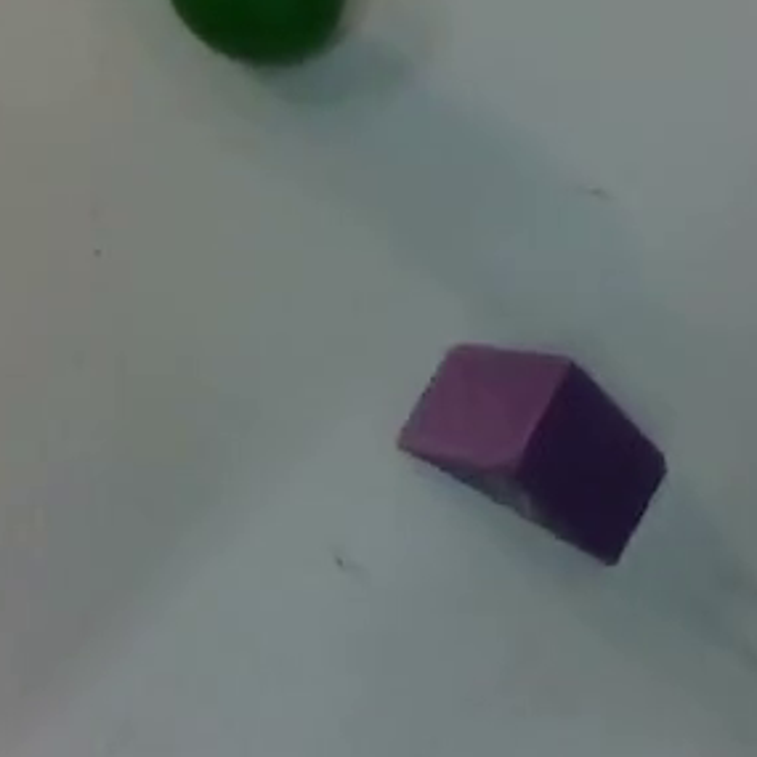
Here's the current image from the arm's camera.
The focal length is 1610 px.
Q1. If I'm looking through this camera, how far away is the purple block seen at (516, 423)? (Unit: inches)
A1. About 14.2 in

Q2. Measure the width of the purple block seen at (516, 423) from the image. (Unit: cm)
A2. About 3.5 cm

